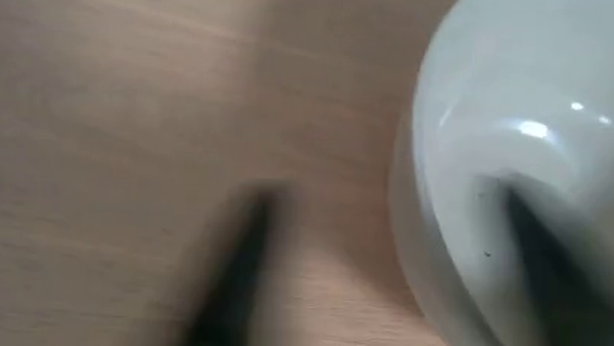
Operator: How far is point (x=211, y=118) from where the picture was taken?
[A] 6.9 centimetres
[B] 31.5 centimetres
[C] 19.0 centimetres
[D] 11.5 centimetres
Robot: C
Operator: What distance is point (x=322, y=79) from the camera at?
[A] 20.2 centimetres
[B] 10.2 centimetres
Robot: A
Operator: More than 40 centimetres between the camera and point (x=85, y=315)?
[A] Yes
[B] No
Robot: B
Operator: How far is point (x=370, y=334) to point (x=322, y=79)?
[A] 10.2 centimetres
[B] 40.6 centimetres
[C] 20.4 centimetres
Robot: A
